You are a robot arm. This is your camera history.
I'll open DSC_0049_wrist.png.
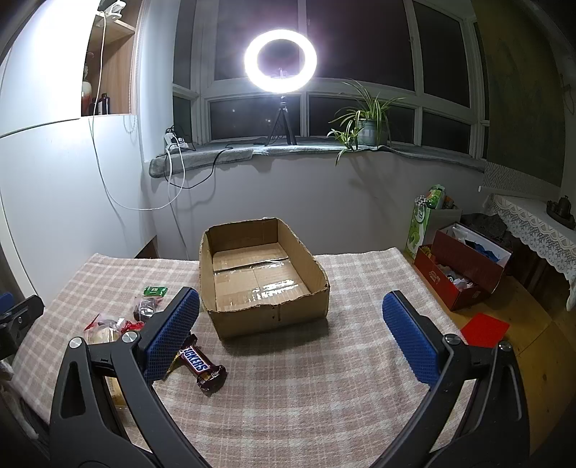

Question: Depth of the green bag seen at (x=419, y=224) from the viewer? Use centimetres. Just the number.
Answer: 78.6

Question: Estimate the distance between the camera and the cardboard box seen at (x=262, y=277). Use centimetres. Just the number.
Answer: 39.1

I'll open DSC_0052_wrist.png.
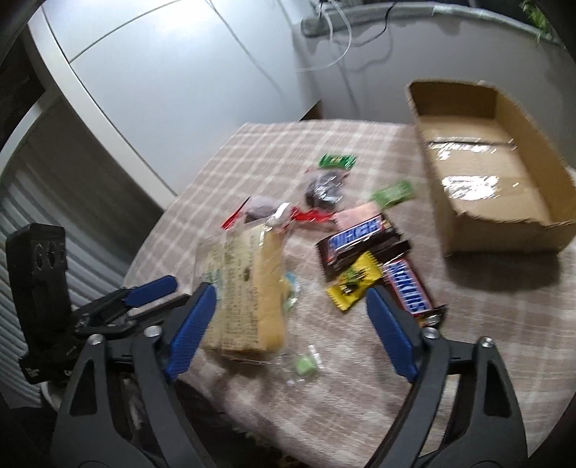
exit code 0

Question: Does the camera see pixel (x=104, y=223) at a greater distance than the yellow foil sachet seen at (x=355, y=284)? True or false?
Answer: True.

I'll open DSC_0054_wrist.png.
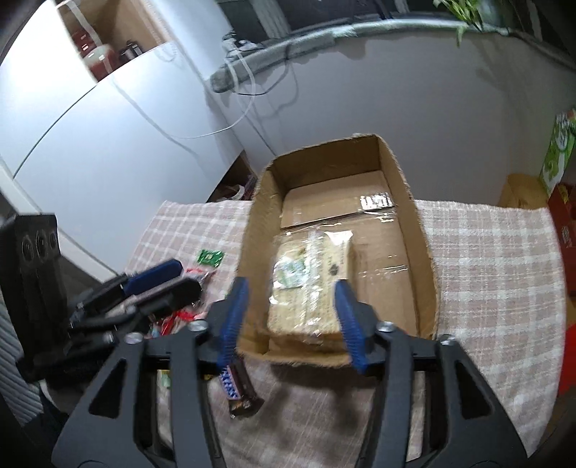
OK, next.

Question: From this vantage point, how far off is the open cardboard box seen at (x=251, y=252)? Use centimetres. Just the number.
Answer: 23.4

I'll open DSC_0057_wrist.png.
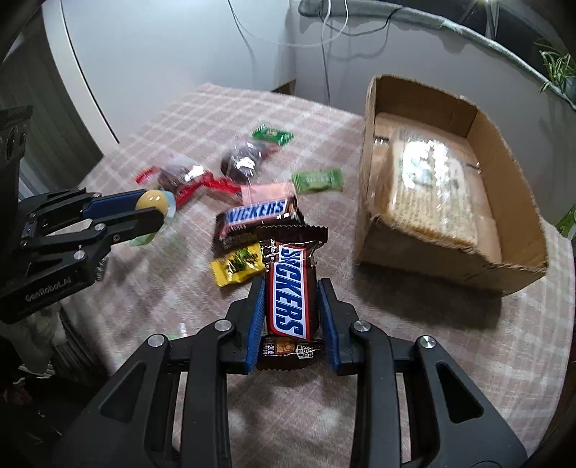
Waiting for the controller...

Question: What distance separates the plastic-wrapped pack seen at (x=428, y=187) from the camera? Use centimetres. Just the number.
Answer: 13.9

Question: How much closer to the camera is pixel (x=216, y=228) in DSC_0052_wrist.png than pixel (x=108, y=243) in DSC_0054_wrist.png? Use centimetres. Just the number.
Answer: 11.8

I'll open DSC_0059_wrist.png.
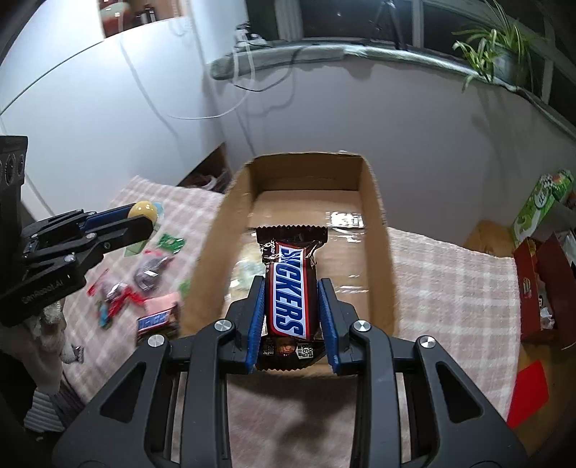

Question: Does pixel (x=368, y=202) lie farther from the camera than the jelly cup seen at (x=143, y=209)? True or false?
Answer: True.

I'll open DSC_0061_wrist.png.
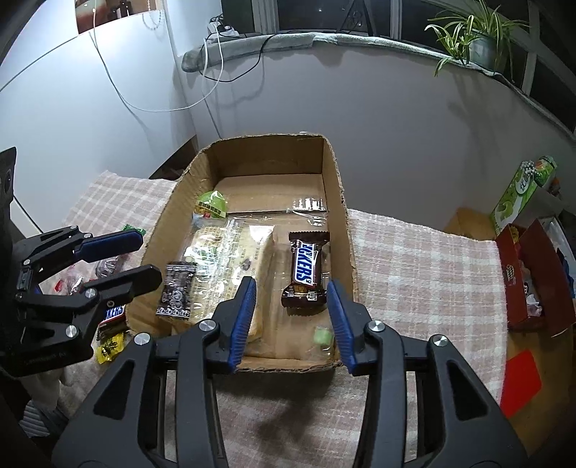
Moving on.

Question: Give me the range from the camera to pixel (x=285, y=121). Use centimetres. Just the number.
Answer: 58.9

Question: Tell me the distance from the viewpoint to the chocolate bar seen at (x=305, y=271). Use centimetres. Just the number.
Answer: 18.5

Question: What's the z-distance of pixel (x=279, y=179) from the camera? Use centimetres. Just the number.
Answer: 30.1

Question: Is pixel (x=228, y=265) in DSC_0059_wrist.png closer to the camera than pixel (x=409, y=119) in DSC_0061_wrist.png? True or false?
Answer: True.

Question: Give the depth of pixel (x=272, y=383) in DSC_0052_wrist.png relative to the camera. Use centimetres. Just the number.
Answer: 15.0

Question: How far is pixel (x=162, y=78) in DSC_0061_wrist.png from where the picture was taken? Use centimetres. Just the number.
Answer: 48.3

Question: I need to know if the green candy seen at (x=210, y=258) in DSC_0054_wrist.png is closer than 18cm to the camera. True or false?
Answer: False.

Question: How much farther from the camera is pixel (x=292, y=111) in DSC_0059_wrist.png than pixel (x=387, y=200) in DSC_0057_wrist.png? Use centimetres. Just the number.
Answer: 44.2

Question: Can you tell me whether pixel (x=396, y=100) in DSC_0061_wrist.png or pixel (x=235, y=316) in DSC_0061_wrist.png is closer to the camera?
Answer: pixel (x=235, y=316) in DSC_0061_wrist.png

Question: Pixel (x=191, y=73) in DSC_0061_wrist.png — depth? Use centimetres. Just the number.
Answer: 53.0

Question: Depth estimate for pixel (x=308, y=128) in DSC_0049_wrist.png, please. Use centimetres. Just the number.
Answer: 139.8

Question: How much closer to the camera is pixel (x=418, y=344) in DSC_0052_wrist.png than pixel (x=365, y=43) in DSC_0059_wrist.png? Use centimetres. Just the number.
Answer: 34.1

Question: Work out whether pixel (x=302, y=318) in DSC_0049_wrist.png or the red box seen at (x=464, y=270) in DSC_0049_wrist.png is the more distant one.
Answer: red box seen at (x=464, y=270) in DSC_0049_wrist.png

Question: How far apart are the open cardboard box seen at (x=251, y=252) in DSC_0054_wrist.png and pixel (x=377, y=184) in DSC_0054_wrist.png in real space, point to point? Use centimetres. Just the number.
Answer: 18.6

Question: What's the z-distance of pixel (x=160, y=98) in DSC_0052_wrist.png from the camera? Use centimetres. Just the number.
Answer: 32.9

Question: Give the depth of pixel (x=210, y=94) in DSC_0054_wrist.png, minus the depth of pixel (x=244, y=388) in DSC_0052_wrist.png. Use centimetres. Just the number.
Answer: 47.3

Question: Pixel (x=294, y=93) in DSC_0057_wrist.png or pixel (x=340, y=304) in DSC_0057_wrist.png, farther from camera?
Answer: pixel (x=294, y=93) in DSC_0057_wrist.png

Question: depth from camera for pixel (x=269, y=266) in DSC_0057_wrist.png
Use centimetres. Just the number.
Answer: 11.9

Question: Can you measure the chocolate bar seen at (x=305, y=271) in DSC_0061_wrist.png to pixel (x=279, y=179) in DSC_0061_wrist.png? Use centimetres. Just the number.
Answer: 15.7

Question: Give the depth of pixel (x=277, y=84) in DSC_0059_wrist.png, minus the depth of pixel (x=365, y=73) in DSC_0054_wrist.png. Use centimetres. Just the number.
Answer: 11.0

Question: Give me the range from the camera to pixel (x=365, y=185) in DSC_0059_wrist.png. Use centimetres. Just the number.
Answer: 26.9

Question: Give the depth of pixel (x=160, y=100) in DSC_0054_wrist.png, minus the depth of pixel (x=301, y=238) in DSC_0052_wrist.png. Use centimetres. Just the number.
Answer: 24.8

